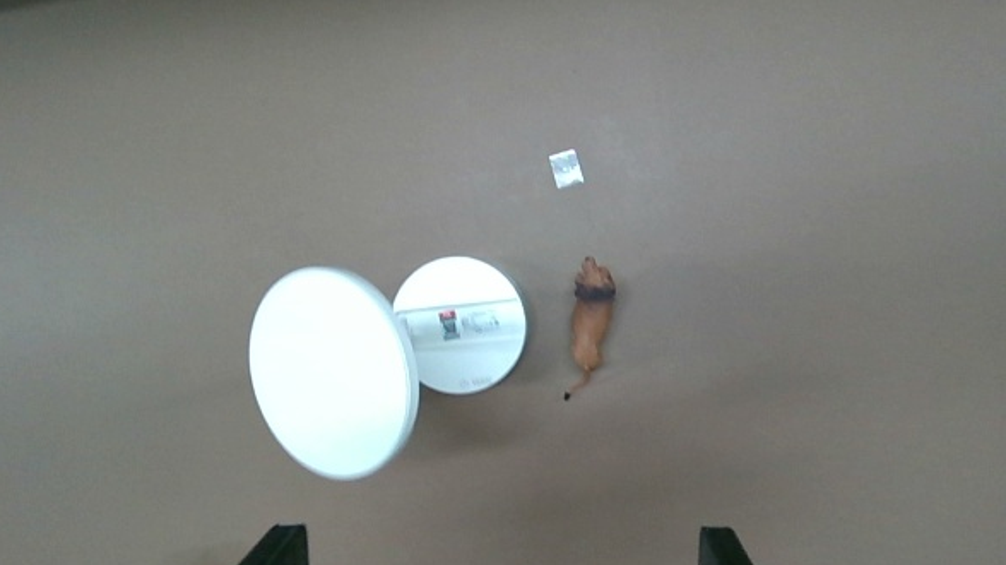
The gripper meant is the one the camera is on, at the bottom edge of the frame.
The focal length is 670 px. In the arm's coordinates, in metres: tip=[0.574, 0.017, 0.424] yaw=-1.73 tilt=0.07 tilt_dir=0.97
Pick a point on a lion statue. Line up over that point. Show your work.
Lion statue: at (594, 322)
Where the gripper would land: (569, 336)
Error right in the picture: about 0.022 m
Error up in the picture: about 0.014 m
Picture right, in the arm's axes = (cos(yaw), sin(yaw)) = (cos(-1.73), sin(-1.73)) = (-0.159, -0.987)
Picture up, in the arm's axes = (-sin(yaw), cos(yaw)) = (0.987, -0.159)
Move = error right * picture right + error up * picture up = 0.022 * (-0.159, -0.987) + 0.014 * (0.987, -0.159) = (0.010, -0.024) m
Goal = tip + move = (0.574, 0.017) + (0.010, -0.024) = (0.584, -0.007) m
Distance to move = sqrt(0.010^2 + (-0.024)^2) = 0.026 m
Lined up already (within 0.02 m)? 0.026 >= 0.02, so no
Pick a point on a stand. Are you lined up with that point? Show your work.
Stand: at (462, 322)
Where the gripper would land: (569, 336)
Error right in the picture: about -0.091 m
Error up in the picture: about 0.013 m
Picture right, in the arm's axes = (cos(yaw), sin(yaw)) = (cos(-1.73), sin(-1.73)) = (-0.159, -0.987)
Picture up, in the arm's axes = (-sin(yaw), cos(yaw)) = (0.987, -0.159)
Move = error right * picture right + error up * picture up = -0.091 * (-0.159, -0.987) + 0.013 * (0.987, -0.159) = (0.027, 0.088) m
Goal = tip + move = (0.574, 0.017) + (0.027, 0.088) = (0.601, 0.105) m
Distance to move = sqrt(0.027^2 + 0.088^2) = 0.092 m
Lined up (within 0.02 m)? 0.092 >= 0.02, so no
